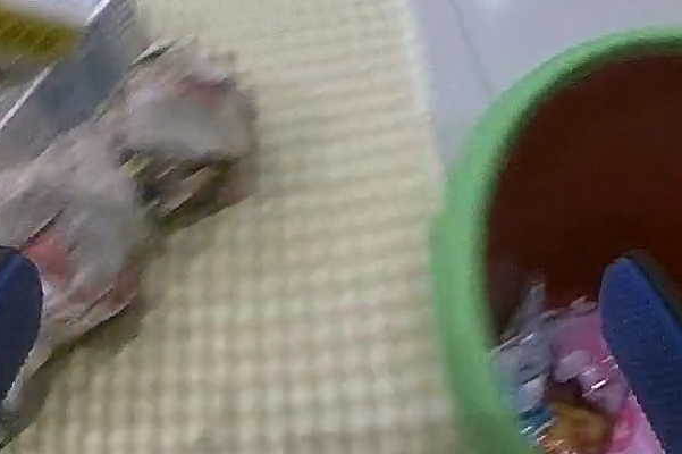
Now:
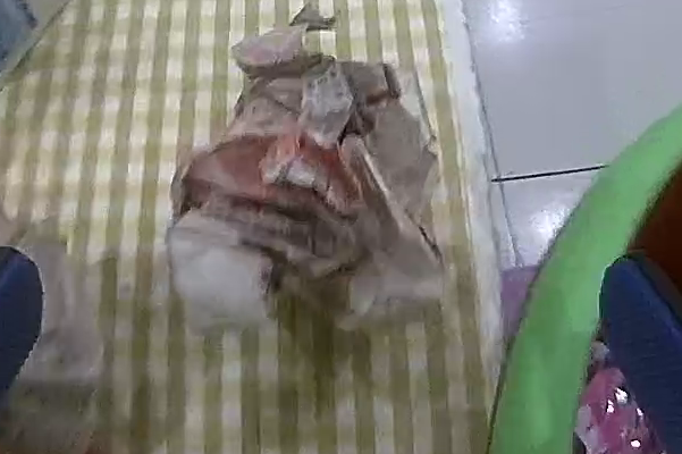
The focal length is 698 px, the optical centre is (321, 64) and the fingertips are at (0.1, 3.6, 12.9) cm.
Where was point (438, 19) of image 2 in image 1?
[418, 61]
